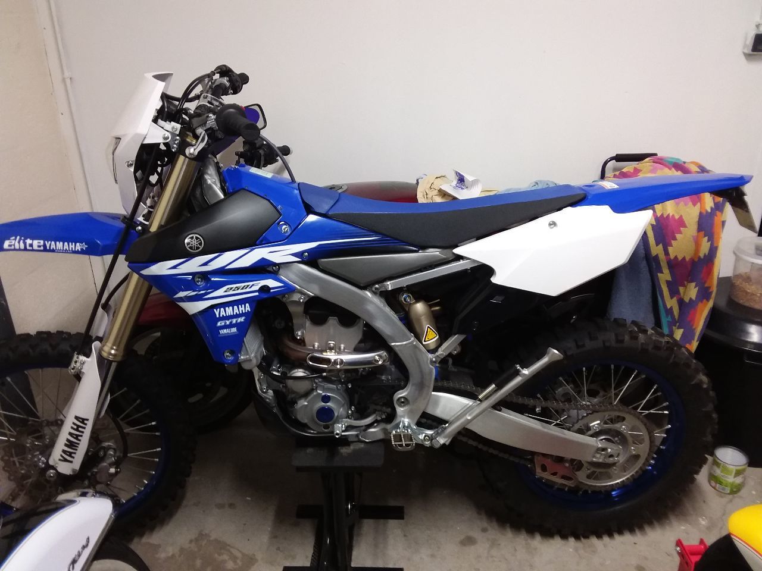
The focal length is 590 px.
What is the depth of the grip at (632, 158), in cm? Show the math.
Edges: (612, 157), (656, 156)
Actual size ≈ 13.7 cm
Size in the image = √((656 − 612)² + (157 − 156)²) = 44 px
Depth = focal length × actual size / size in the image = 590 × 13.7 / 44 = 183.7 cm
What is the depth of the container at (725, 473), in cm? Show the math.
Edges: (728, 445), (728, 494)
Actual size ≈ 15.9 cm
Size in the image = 494 − 445 = 49 px
Depth = focal length × actual size / size in the image = 590 × 15.9 / 49 = 191.4 cm
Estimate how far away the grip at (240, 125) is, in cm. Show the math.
Edges: (217, 127), (259, 128)
Actual size ≈ 7.5 cm
Size in the image = √((259 − 217)² + (128 − 127)²) = 42 px
Depth = focal length × actual size / size in the image = 590 × 7.5 / 42 = 105.4 cm
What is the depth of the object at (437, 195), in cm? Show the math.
Edges: (416, 195), (498, 190)
Actual size ≈ 27.7 cm
Size in the image = √((498 − 416)² + (195 − 190)²) = 82 px
Depth = focal length × actual size / size in the image = 590 × 27.7 / 82 = 199.3 cm
